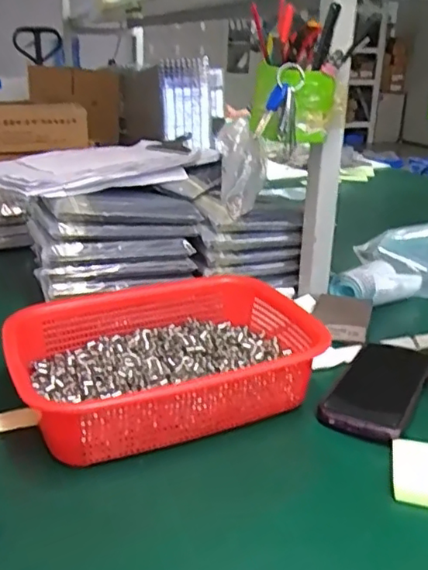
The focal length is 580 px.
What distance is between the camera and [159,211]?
0.760 metres

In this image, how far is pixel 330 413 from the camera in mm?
549

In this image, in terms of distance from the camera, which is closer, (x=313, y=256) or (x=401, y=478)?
(x=401, y=478)

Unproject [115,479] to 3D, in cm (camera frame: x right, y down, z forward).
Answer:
(-8.0, 15.9, 48.4)

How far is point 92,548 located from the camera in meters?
0.458

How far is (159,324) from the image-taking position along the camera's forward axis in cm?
67.0

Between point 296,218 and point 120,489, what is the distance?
1.490 feet

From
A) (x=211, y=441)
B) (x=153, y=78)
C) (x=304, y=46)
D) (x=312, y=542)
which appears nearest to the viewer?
(x=312, y=542)

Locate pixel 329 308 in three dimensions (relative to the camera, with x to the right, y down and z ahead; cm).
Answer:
(14.9, 3.0, 74.7)

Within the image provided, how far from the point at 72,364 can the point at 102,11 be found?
1789mm

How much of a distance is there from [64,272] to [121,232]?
0.275ft

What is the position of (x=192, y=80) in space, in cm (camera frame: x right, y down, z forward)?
(-6.9, -65.9, 183.7)

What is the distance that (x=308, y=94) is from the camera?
645mm

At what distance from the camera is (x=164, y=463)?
0.502 meters

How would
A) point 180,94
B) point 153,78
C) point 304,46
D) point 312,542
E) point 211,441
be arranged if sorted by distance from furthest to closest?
point 153,78
point 180,94
point 304,46
point 211,441
point 312,542

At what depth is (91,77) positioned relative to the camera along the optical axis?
2242mm

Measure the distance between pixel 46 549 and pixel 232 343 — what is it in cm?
26.8

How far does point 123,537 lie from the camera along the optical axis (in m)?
0.469

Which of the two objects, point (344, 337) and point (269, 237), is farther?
point (269, 237)

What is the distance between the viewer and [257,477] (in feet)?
1.680

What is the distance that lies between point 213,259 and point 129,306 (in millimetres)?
149

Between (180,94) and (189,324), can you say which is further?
(180,94)

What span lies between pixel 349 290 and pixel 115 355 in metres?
0.361
